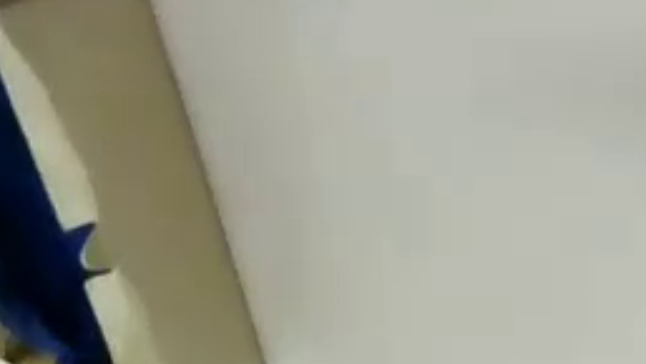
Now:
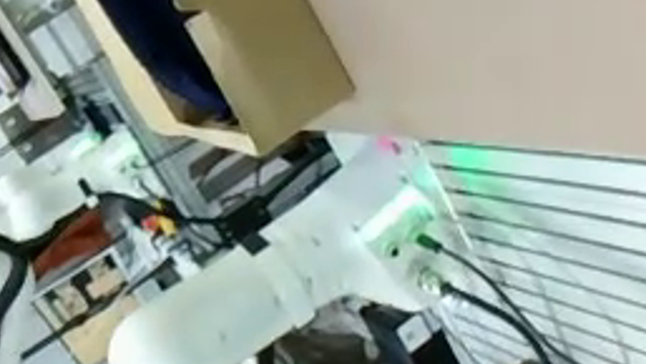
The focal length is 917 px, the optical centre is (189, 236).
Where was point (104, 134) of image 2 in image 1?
out of view
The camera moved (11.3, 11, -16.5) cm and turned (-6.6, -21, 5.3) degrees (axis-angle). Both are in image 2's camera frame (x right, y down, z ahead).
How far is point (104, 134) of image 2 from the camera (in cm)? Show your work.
Same point in image 1: out of view, so can't triangulate
Depth by eye ≈ 291.1 cm
